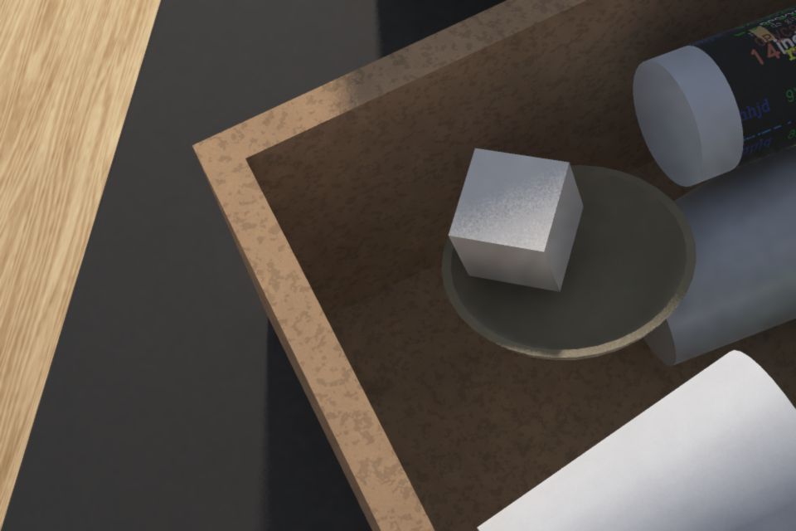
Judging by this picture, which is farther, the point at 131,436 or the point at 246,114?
the point at 246,114

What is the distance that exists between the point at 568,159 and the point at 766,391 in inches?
6.90

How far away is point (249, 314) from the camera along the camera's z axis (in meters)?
0.60

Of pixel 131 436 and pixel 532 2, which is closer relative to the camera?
pixel 532 2

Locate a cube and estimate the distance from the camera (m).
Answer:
[516, 219], 0.488 m

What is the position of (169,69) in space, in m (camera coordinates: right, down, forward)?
(-0.096, -0.083, 0.665)

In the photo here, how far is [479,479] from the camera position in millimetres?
557

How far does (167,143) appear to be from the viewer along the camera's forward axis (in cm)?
64.7

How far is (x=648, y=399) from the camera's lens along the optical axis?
1.849 feet

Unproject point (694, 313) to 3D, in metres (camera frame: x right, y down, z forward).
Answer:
(0.098, 0.016, 0.522)

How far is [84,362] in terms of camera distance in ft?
1.98

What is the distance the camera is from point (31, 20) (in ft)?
4.82

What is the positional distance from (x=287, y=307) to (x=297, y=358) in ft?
0.06

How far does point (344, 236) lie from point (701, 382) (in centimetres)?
15.8

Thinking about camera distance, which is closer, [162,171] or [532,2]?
[532,2]

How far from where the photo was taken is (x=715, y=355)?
568mm

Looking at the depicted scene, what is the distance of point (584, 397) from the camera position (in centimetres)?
56.7

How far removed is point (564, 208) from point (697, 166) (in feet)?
0.15
